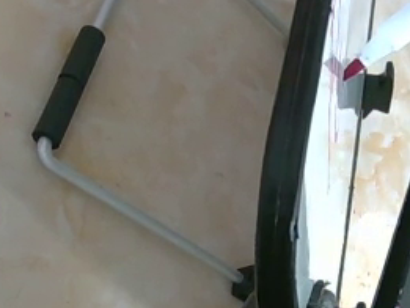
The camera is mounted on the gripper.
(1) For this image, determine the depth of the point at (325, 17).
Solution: Approx. 10 centimeters
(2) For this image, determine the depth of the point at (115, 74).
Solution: Approx. 26 centimeters
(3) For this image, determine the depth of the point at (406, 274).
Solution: Approx. 36 centimeters
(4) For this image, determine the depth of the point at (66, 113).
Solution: Approx. 23 centimeters
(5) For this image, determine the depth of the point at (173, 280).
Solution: Approx. 25 centimeters
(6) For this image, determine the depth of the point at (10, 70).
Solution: Approx. 23 centimeters
